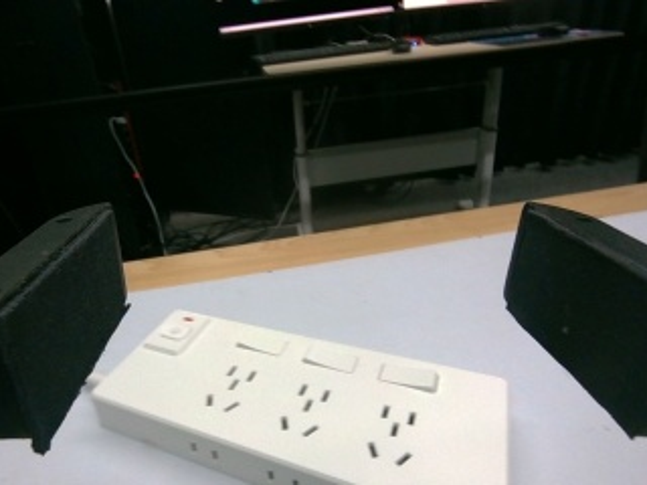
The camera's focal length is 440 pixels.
range to point (330, 306) (centimeters) ... 35
camera-to-point (482, 108) distance (centimeters) ... 224
estimated 3D distance, point (645, 451) to point (330, 306) (centimeters) ... 20
nearer the camera, point (645, 451) or point (96, 374) ... point (645, 451)
point (180, 45) distance from lens (centimeters) ... 181
distance between point (180, 45) and point (482, 108) (centimeters) ... 146
distance from point (298, 128) to point (124, 382) (centimeters) ... 155
